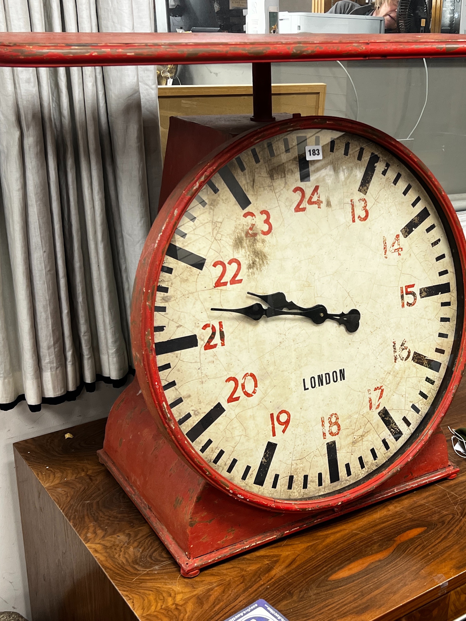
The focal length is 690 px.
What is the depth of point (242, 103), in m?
1.249
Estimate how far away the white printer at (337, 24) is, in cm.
156.1
